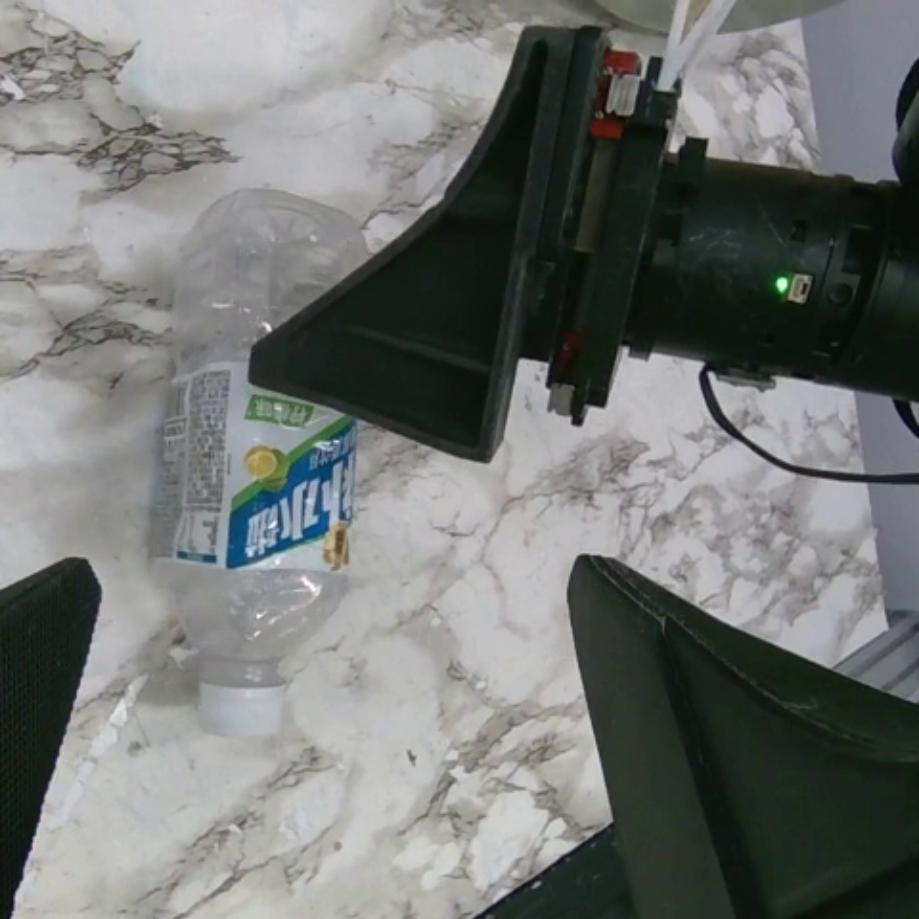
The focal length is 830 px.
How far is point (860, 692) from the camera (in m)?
0.087
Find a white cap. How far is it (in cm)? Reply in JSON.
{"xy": [242, 709], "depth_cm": 29.6}
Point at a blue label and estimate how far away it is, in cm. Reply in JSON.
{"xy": [293, 508], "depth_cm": 29.0}
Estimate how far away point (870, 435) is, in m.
0.714
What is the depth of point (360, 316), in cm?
22.6
